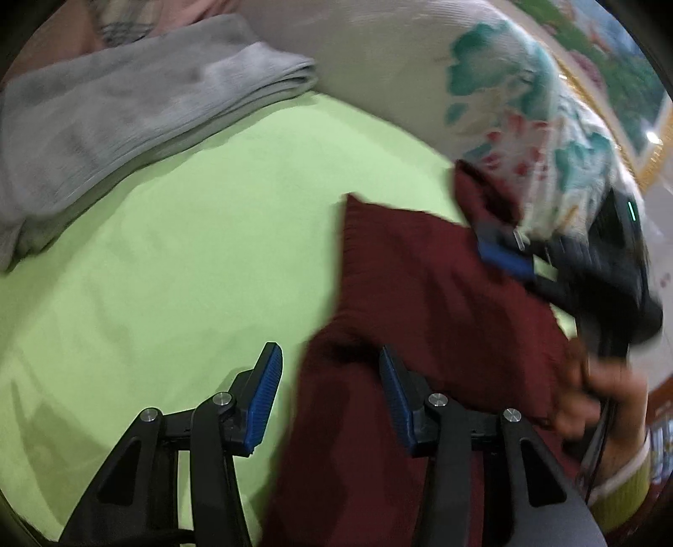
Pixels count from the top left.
Now find how far the light green bed sheet seen at 189,253 is from point 188,210. Give it in meters. Digits only. -> 0.044
Which of these is closer to the viewer: point 305,85 or the light green bed sheet seen at 189,253? -> light green bed sheet seen at 189,253
Of point 481,324 and point 312,189, is the latter farther from the camera? -> Yes
Estimate the distance between the camera and the dark red knitted garment seen at 425,295. Give it in meters. Digits only. -> 0.206
